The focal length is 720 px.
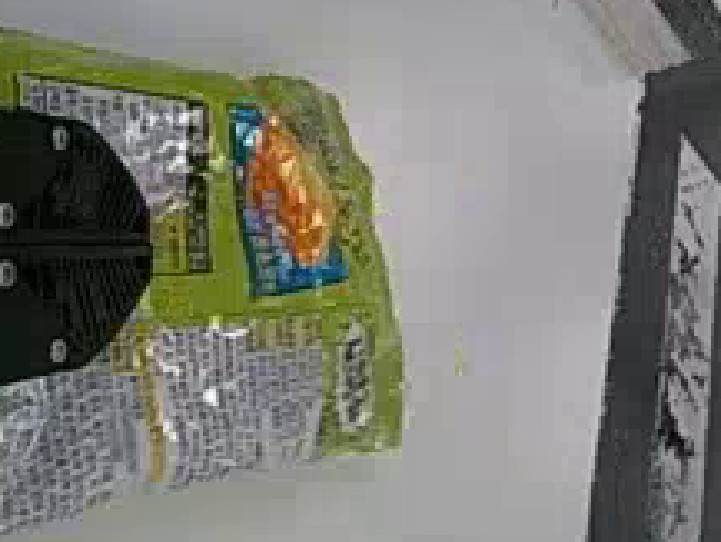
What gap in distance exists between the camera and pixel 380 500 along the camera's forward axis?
0.362m

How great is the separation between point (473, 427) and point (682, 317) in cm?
232.8

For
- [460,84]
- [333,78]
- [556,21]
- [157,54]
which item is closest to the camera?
[157,54]

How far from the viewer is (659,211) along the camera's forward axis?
2444 millimetres

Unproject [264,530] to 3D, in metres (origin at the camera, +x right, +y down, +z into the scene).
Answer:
(-0.041, 0.111, 0.314)

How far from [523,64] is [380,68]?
0.491ft

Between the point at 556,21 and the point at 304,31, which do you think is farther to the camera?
the point at 556,21

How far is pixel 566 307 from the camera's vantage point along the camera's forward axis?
1.660 ft

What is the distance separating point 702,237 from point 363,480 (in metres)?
2.686

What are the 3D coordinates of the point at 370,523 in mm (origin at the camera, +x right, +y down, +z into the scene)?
(5, 123, 356)

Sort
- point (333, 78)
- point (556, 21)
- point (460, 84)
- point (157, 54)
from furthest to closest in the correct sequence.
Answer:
point (556, 21) → point (460, 84) → point (333, 78) → point (157, 54)

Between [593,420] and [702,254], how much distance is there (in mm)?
2449

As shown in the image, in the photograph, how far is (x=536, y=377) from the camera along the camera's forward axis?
0.470m

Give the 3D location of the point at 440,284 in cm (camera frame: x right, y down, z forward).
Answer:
(4.5, 0.7, 41.1)

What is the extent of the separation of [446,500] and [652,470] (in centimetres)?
208.0

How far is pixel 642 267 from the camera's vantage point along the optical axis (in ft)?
7.601

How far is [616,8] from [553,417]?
0.330 m

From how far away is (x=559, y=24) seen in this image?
537 millimetres

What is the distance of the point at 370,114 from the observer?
38.4cm

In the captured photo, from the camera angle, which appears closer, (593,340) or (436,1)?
(436,1)

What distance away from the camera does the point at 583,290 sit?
523 mm

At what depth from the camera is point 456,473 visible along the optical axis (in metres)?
0.405

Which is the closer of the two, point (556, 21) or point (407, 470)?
point (407, 470)
